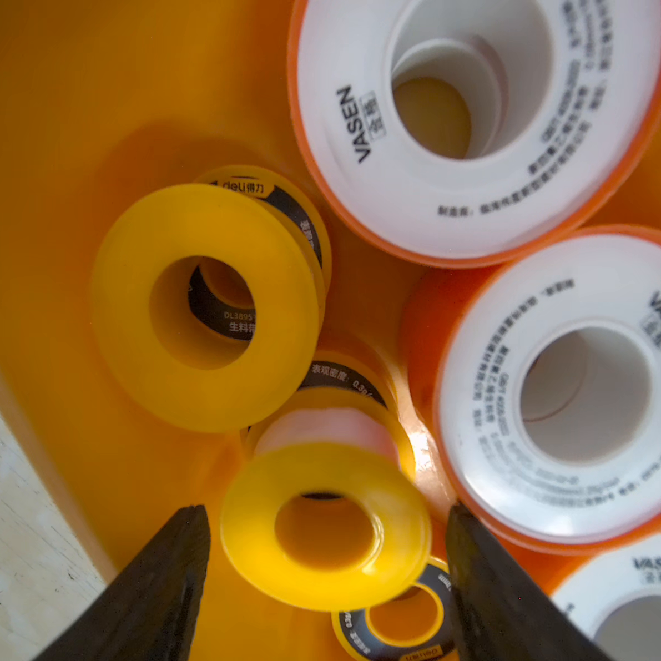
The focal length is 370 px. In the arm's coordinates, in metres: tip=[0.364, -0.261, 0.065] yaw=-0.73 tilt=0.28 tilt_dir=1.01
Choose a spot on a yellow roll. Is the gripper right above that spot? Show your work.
Yellow roll: pixel (323, 475)
Where the gripper would land: (317, 532)
Offset right in the image ≈ 0.002 m
Offset up in the image ≈ 0.019 m
Image right, in the arm's axes = (cos(yaw), sin(yaw)) = (cos(-0.73), sin(-0.73)) = (0.745, -0.667)
Image up, in the arm's axes = (-sin(yaw), cos(yaw)) = (0.667, 0.745)
Move = offset right × image right + offset up × image up = 0.002 × (0.745, -0.667) + 0.019 × (0.667, 0.745) = (0.014, 0.013) m
Goal = tip + move = (0.364, -0.261) + (0.014, 0.013) = (0.378, -0.248) m
Length of the move = √(0.014² + 0.013²) = 0.019 m
Lined up (within 0.02 m)? 0.019 < 0.02, so yes
